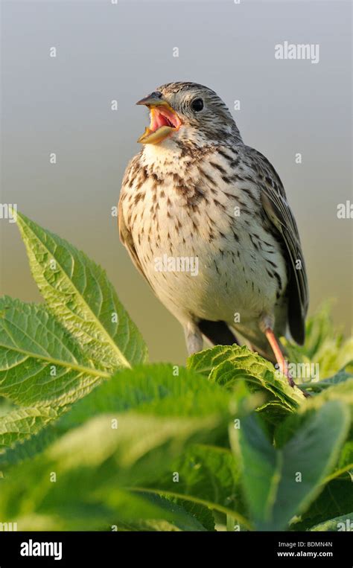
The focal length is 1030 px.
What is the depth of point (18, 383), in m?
0.245
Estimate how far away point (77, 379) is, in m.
0.245
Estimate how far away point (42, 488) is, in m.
0.192
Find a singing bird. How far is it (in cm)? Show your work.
Position in the image: (212, 227)
Endpoints: (158, 88), (290, 383)
Size in the image = sqrt((290 - 158)**2 + (383 - 88)**2) = 323 px
True size ~ 13.5 cm
Depth = focal length * true size / size in the image = 1030 * 13.5 / 323 = 43.0 cm
